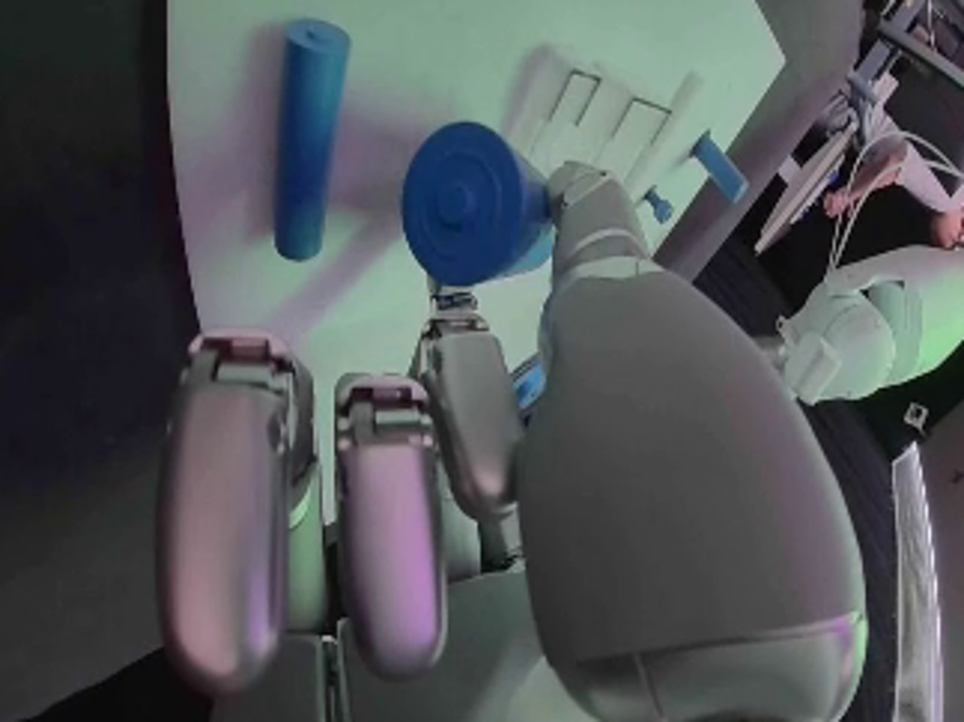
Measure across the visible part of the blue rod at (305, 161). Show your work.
Physical size ≈ 5.0 cm
Edges: (297, 261), (318, 20)
Size in pixels = sqrt((318 - 297)^2 + (261 - 20)^2) = 242 px
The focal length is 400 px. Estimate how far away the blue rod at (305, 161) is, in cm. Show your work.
Depth = focal length * physical size / size in pixels = 400 * 5.0 / 242 = 8.3 cm
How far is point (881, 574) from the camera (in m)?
1.511
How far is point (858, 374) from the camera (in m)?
0.323
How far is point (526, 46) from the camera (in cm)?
12.0
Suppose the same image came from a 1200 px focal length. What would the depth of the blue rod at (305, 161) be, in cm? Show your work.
Depth = focal length * physical size / size in pixels = 1200 * 5.0 / 242 = 24.8 cm
